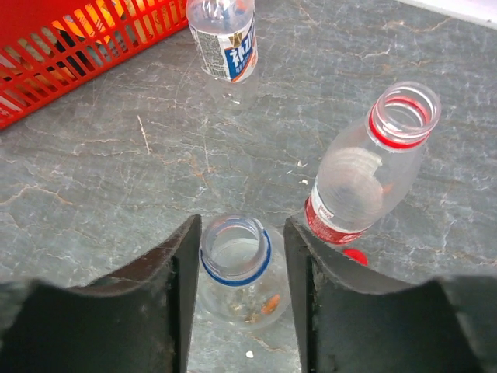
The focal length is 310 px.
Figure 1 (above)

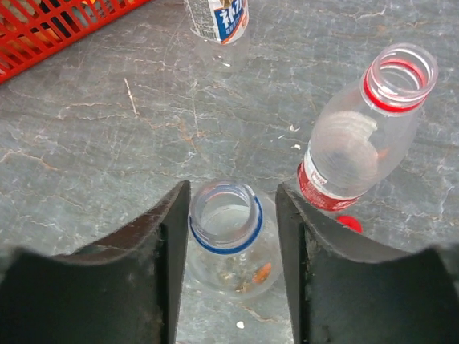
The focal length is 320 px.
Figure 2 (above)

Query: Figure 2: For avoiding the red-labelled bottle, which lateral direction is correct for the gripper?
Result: Left
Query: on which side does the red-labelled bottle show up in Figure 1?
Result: Right
